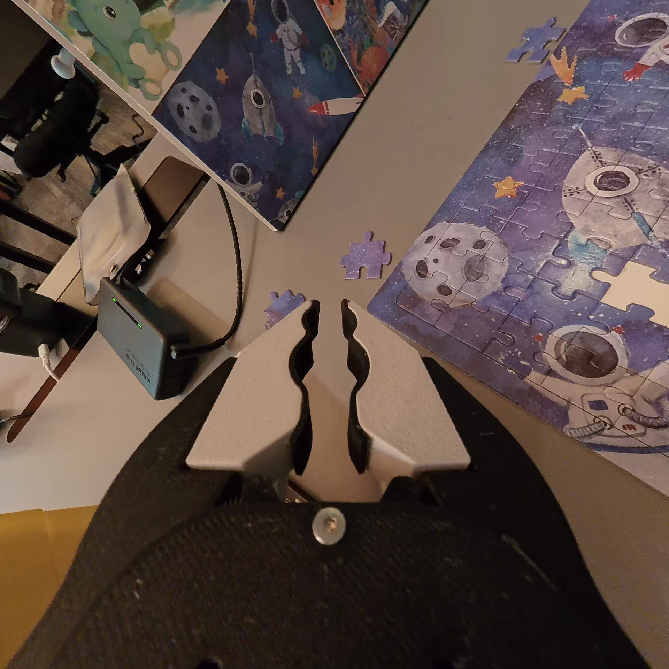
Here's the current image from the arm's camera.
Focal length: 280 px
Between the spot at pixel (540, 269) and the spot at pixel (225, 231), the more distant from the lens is the spot at pixel (225, 231).
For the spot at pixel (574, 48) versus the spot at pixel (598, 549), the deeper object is the spot at pixel (574, 48).
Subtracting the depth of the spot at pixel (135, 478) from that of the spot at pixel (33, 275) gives 1.98 m.
